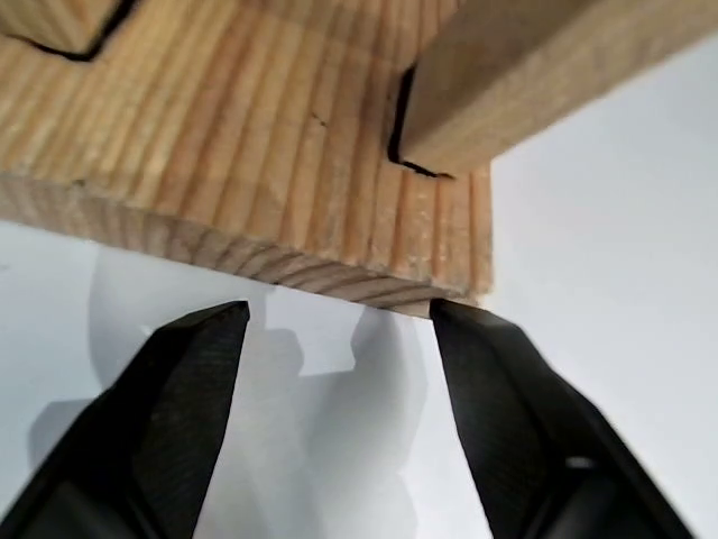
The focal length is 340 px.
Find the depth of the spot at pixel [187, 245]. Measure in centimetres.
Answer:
9.6 cm.
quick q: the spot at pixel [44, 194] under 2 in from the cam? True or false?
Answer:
False.
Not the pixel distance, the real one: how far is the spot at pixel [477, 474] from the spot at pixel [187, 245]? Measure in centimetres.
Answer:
9.3 cm.
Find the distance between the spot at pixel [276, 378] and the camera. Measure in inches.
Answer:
4.1 in.
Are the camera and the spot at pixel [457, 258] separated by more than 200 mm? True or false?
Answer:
False.
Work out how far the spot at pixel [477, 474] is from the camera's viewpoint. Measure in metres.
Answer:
0.073 m.
